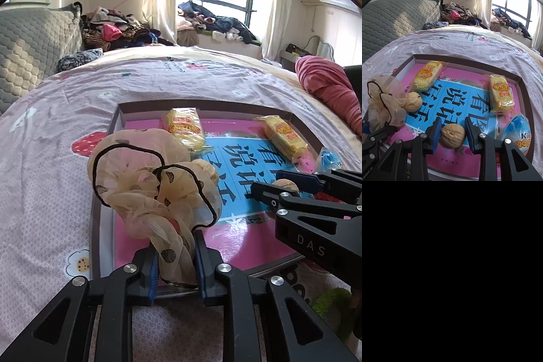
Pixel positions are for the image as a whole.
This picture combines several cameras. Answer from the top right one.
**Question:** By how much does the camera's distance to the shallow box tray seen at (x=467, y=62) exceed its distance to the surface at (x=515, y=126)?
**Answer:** ~12.5 cm

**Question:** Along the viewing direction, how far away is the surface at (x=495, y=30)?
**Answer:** ~163.3 cm

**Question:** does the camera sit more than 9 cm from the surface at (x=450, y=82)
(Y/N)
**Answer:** Y

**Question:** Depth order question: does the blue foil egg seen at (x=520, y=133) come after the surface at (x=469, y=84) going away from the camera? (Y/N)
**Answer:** N

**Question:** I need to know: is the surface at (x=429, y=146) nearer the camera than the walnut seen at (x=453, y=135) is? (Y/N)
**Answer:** Y

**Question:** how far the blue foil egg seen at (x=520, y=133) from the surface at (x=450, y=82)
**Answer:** ~15.6 cm

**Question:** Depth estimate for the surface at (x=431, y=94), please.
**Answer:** ~16.3 cm

